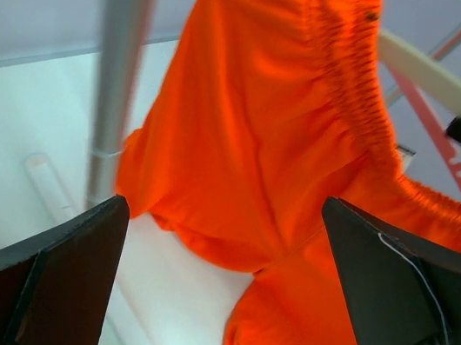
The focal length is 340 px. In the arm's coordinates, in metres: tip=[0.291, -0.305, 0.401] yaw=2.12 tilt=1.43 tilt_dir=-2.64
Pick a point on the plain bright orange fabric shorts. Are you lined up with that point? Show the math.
Plain bright orange fabric shorts: at (266, 125)
Where the gripper would land if lowered straight down: (135, 318)
Error right in the picture ≈ 0.055 m
Error up in the picture ≈ 0.111 m
Picture right, in the arm's axes = (cos(yaw), sin(yaw)) = (cos(2.12), sin(2.12)) = (-0.522, 0.853)
Picture up, in the arm's axes = (-sin(yaw), cos(yaw)) = (-0.853, -0.522)
Move = error right × picture right + error up × picture up = 0.055 × (-0.522, 0.853) + 0.111 × (-0.853, -0.522) = (-0.123, -0.011) m
New position = tip + move = (0.291, -0.305) + (-0.123, -0.011) = (0.168, -0.316) m
Distance to move = √((-0.123)² + (-0.011)²) = 0.123 m
Lined up (within 0.02 m)? 0.123 ≥ 0.02, so no
